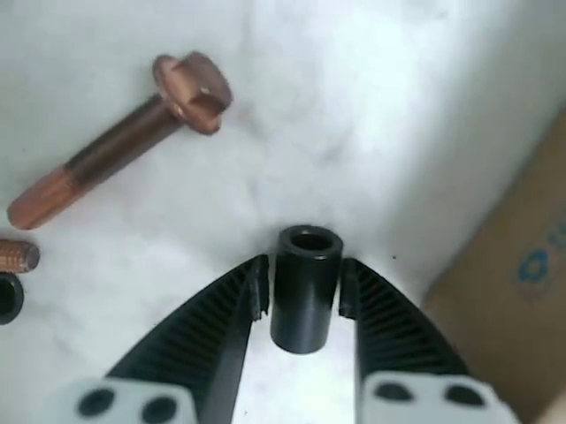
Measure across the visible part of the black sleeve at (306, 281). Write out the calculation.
True span ≈ 4.6 cm
Endpoints: (301, 353), (310, 225)
Apparent span = √((310 - 301)² + (353 - 225)²) = 128 px
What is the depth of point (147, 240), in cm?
16.0
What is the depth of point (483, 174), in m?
0.14
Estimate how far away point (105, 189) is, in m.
0.15
